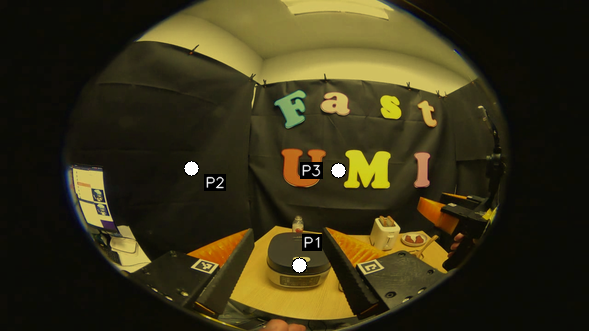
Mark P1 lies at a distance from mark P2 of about 77.3 cm.
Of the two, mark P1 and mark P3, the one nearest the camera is mark P1.
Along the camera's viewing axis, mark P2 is 69.7 cm out.
